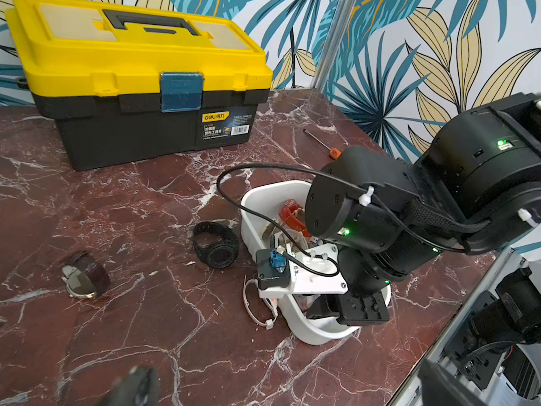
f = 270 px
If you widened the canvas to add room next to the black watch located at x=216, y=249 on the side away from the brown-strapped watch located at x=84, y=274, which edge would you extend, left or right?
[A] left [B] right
[B] right
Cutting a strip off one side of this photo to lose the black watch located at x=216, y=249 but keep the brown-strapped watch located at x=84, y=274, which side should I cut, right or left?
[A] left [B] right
[B] right
